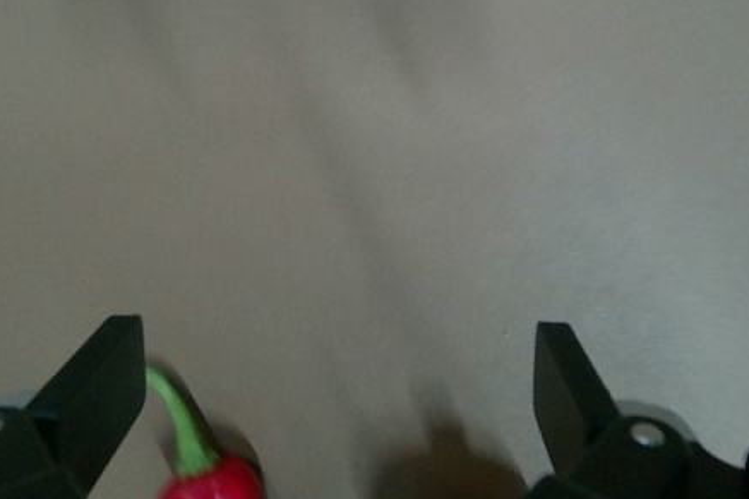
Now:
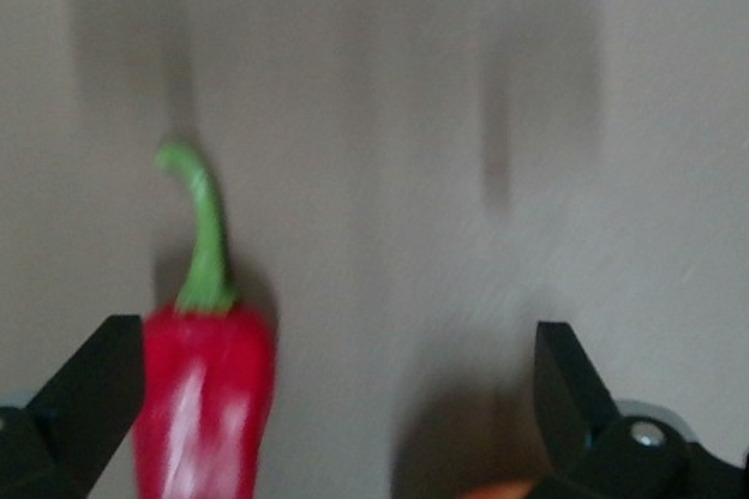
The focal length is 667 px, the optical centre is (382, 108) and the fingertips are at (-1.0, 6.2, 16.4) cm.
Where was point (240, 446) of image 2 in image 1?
out of view
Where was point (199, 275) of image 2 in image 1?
[185, 450]
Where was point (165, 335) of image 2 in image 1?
[175, 497]
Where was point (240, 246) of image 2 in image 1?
[213, 418]
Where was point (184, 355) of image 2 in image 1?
out of view
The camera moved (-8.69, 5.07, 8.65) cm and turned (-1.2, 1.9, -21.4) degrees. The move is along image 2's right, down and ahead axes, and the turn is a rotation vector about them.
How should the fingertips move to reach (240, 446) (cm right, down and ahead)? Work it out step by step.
In image 1: out of view, so can't triangulate
Depth by eye ~ 19.0 cm
Right of the camera = (x - centre x) * depth / focal length = (240 - 382) * 19.0 / 667 = -4.0 cm
Down from the camera = (y - centre y) * depth / focal length = (446 - 108) * 19.0 / 667 = 9.6 cm
Offset = (right, down, depth) - fingertips = (-4.0, 9.6, 19.0) - (-1.0, 6.2, 16.4) = (-3.0, 3.4, 2.6) cm
Would the fingertips close on that exact spot? no
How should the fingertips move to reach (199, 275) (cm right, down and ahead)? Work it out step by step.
In image 1: (185, 450)
Lens distortion: small
Corrected for the turn = (185, 450) rotated by (1.2, -1.9, 21.4) degrees = (53, 338)
Disparity in x = 53 - 199 = -146 px
Pixels from centre = 53 - 382 = -329 px
Depth = (focal length * move right - pixels from centre * move ahead) / disparity = (667 * (-8.69) - (-329) * 8.65) / (-146) = (-5796.23 - (-2845.85)) / (-146) = -2950.38 / (-146) = 20.2 cm
Right of the camera = (x - centre x) * depth / focal length = (199 - 382) * 20.2 / 667 = -5.5 cm
Down from the camera = (y - centre y) * depth / focal length = (275 - 108) * 20.2 / 667 = 5.1 cm
Offset = (right, down, depth) - fingertips = (-5.5, 5.1, 20.2) - (-1.0, 6.2, 16.4) = (-4.5, -1.1, 3.8) cm
Would the fingertips close on that exact spot? no
